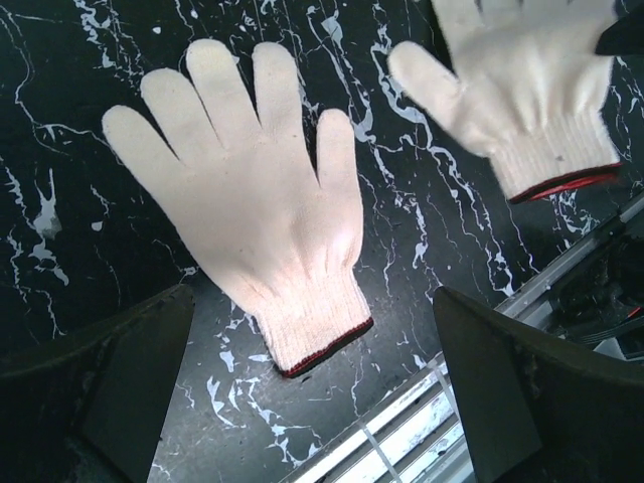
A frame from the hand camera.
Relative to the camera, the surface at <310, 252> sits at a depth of 10 inches.
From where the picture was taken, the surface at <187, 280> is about 9 inches away.
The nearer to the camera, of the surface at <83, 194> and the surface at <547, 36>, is the surface at <83, 194>.
